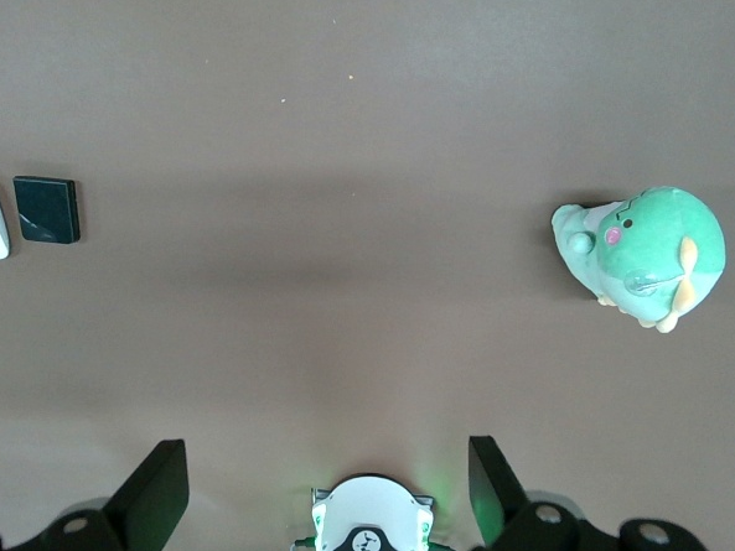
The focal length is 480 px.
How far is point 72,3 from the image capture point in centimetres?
53.7

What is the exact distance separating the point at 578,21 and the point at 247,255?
470mm

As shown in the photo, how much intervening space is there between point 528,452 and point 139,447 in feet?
1.95

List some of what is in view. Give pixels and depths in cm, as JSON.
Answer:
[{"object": "phone", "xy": [47, 209], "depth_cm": 60.7}]

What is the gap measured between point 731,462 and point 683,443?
0.07 m

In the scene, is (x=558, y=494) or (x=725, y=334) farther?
(x=558, y=494)

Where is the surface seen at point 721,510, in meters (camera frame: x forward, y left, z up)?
(0.709, -0.520, -0.345)

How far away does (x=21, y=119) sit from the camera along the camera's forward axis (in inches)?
23.05

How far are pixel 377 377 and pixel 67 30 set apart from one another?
57.7cm

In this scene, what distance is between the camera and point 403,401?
0.68m

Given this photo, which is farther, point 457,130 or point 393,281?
point 393,281

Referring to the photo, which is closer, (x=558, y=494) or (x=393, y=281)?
(x=393, y=281)

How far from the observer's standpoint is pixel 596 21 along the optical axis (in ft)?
1.67

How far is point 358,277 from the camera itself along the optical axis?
62.6 cm

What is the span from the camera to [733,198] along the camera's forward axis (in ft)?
1.84

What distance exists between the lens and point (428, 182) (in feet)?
1.90

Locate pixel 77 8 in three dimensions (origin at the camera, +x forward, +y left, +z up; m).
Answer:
(0.538, 0.333, 0.308)

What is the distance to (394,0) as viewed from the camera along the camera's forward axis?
516mm
